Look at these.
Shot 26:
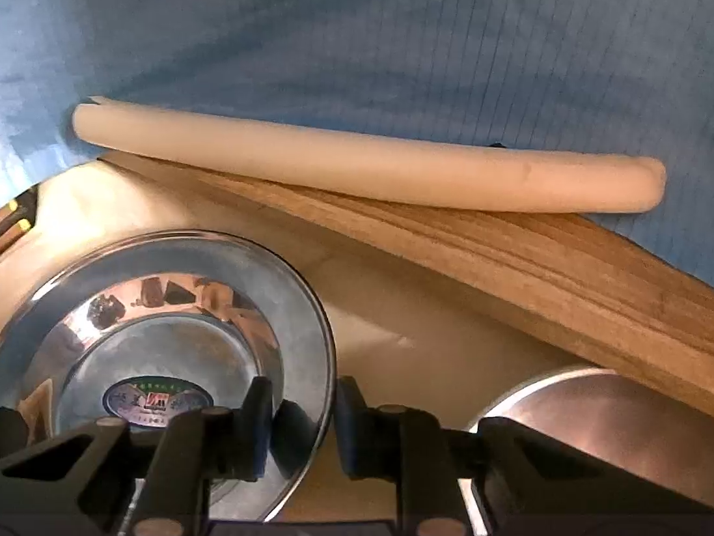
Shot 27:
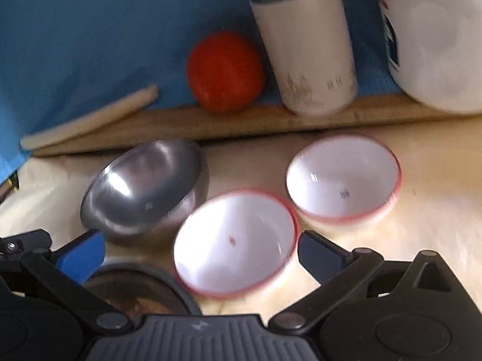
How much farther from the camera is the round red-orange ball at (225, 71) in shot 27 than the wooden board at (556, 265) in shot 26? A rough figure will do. 4 inches
